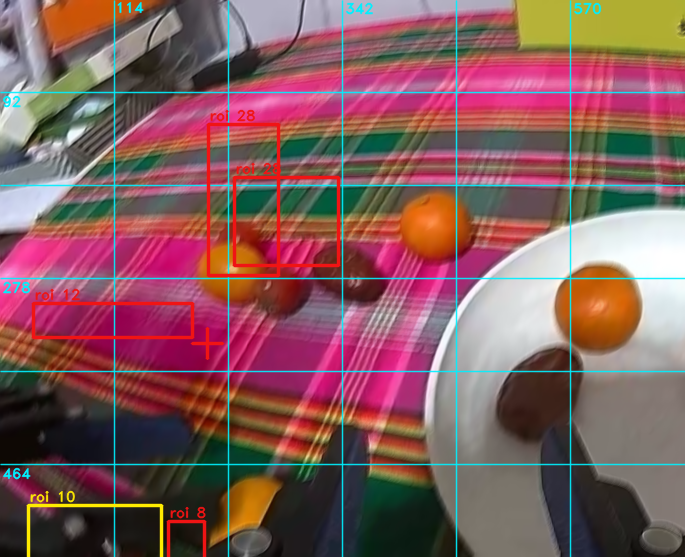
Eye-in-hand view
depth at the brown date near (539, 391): 169 millimetres
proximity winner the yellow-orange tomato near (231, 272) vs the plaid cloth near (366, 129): the yellow-orange tomato
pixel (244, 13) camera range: 837 millimetres
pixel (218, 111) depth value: 579 millimetres
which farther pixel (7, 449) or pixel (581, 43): pixel (581, 43)
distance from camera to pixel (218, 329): 289 millimetres
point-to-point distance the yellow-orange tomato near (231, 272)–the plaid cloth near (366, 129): 200 millimetres
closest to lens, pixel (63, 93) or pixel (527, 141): pixel (527, 141)
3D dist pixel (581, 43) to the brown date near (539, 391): 423 millimetres
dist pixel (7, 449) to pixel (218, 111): 481 millimetres
